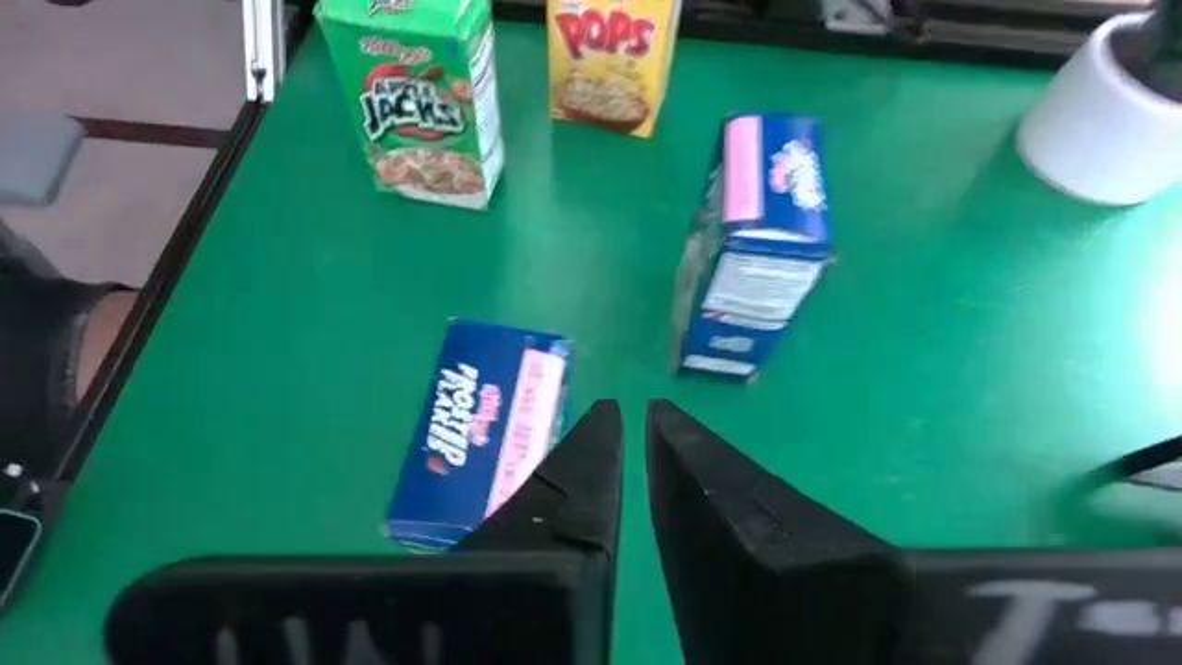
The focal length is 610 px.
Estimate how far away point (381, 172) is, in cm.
36.6
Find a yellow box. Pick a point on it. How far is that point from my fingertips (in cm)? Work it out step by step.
Where the fingertips would meet: at (646, 434), depth ≈ 10.9 cm
Yellow box: at (614, 36), depth ≈ 35.6 cm
Ahead = object depth - fingertip depth = 35.6 - 10.9 = 24.7 cm
Right of the fingertips ≈ 0.5 cm
Down from the fingertips ≈ -19.2 cm
Total distance = √(ahead² + right² + down²) = √(24.7² + 0.5² + (-19.2)²) = 31.3 cm
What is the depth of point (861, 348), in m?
0.340
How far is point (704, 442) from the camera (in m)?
0.087
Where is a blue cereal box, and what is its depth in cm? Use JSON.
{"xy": [490, 422], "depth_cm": 18.1}
